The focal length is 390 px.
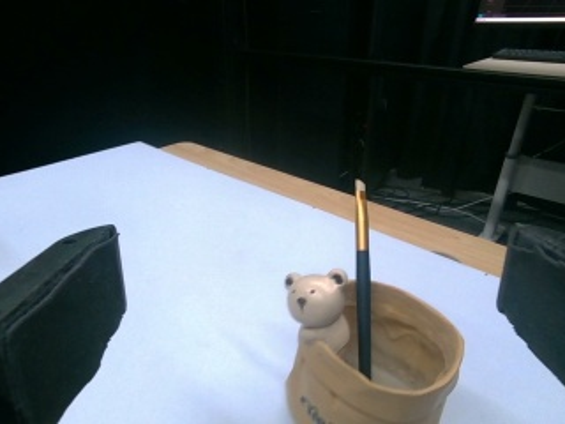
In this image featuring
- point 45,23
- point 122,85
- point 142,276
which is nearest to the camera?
point 142,276

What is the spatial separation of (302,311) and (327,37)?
155.5 cm

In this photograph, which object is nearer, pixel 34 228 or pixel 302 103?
pixel 34 228

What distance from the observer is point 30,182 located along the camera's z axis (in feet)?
1.73

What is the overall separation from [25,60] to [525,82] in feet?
4.17

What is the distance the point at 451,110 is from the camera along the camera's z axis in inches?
74.47

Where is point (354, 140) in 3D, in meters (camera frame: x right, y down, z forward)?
(0.319, -0.320, 1.724)

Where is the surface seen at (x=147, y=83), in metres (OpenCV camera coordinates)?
(-0.476, -0.452, 1.341)

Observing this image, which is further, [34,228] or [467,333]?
[34,228]

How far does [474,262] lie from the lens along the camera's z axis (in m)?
0.40

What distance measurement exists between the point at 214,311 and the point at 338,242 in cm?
15.7

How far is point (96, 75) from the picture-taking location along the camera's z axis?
3.879 feet

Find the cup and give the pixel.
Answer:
[378, 371]

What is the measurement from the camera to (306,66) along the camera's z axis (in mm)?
1283

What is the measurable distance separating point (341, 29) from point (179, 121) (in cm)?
74.2

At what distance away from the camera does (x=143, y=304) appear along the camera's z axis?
316 mm

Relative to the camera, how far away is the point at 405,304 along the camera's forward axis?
21.3cm

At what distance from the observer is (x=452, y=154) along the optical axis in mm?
1951
